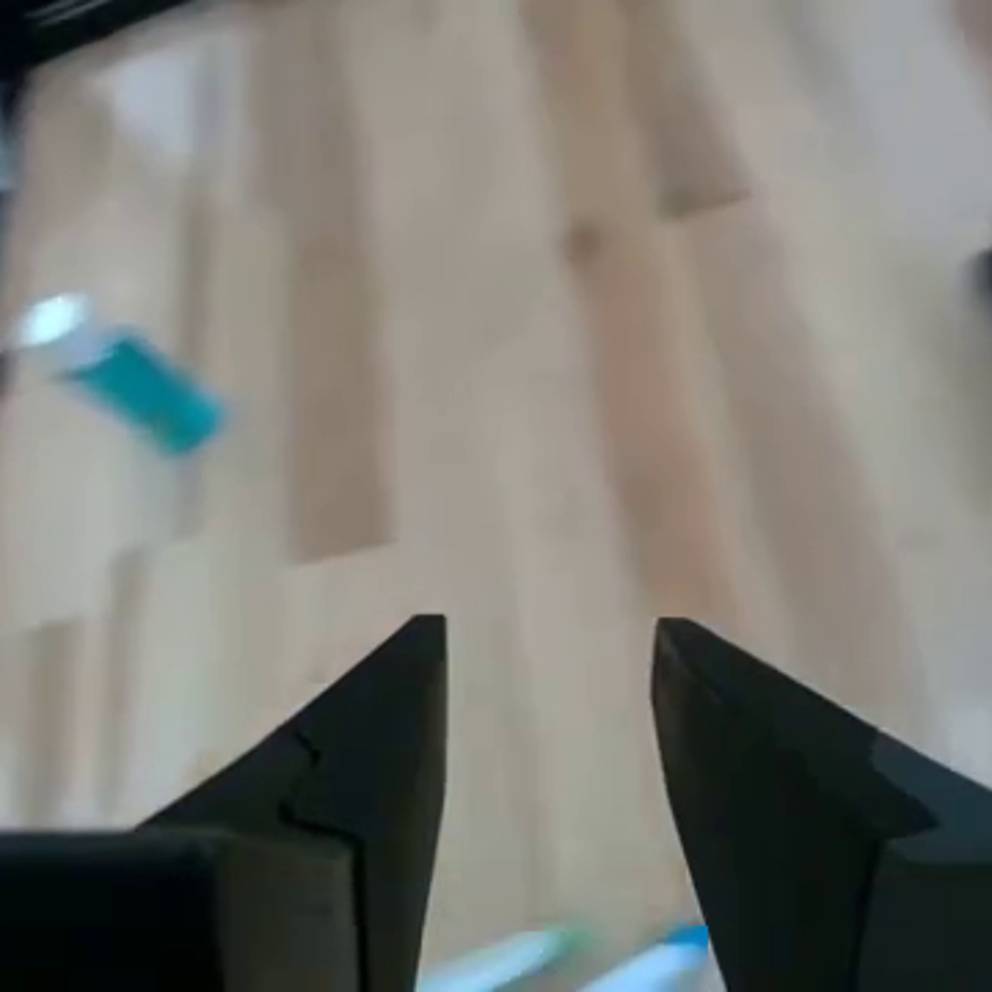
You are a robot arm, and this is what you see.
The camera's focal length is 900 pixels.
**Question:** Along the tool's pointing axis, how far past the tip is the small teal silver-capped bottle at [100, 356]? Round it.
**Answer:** ~25 cm

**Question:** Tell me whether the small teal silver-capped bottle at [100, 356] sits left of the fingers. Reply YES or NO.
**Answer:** YES

